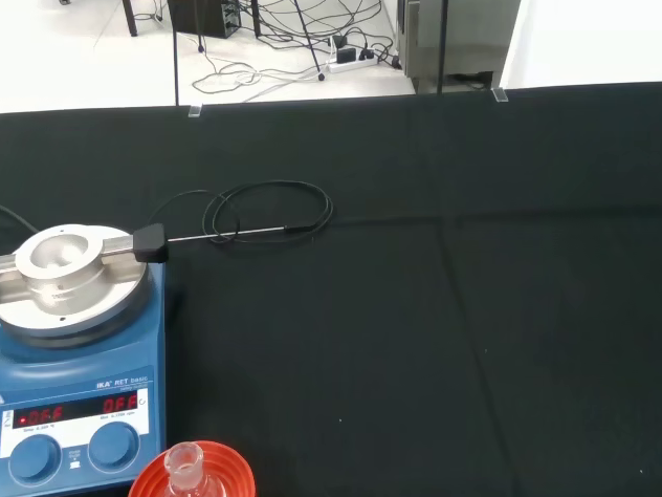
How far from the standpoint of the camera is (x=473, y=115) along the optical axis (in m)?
0.992

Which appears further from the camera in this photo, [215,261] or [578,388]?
[215,261]

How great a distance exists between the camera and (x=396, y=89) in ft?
8.218

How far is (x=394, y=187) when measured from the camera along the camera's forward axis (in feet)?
2.801

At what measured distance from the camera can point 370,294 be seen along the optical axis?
27.62 inches

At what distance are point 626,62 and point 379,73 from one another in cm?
101.8

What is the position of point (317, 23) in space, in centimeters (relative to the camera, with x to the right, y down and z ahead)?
(-6.1, -105.2, 300.8)

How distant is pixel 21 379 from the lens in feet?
1.824

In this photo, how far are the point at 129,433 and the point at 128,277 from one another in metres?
0.147

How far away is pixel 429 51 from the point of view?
2311 mm

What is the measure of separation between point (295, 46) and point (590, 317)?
2.393m

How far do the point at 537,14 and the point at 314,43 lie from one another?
1.038m

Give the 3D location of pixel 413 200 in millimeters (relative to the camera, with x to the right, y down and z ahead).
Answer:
(107, -62, 829)

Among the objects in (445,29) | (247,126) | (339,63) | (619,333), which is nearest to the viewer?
(619,333)

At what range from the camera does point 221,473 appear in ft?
1.640

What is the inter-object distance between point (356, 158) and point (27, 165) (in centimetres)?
46.3

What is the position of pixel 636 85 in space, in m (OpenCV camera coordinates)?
(0.500, -0.267, 1.055)

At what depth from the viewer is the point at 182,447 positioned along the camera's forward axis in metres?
0.455

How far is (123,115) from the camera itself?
1013 mm

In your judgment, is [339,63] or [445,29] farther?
[339,63]

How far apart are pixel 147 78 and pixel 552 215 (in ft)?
7.096

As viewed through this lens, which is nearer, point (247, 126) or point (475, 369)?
point (475, 369)

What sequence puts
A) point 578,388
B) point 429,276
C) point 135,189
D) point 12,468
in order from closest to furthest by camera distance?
1. point 12,468
2. point 578,388
3. point 429,276
4. point 135,189
